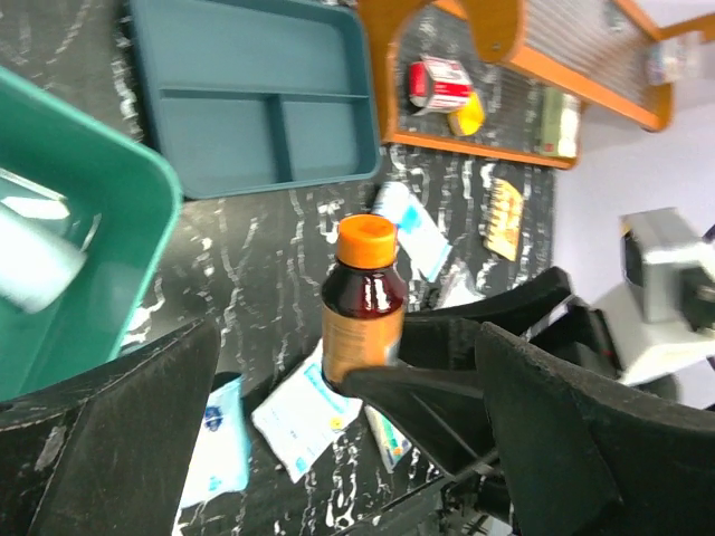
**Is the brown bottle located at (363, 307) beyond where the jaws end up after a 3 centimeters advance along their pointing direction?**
Yes.

